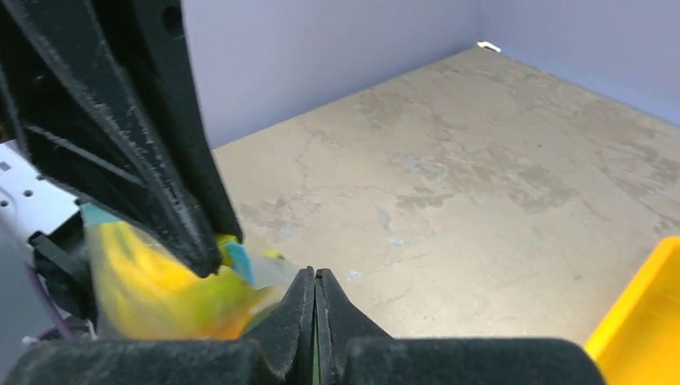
Of point (142,349) and point (541,92), the shallower in depth is point (142,349).
In the comparison between point (595,148) and point (73,238), the closer to the camera is point (73,238).
The distance of point (407,9) from point (595,148) is about three hundred ninety-five millimetres.
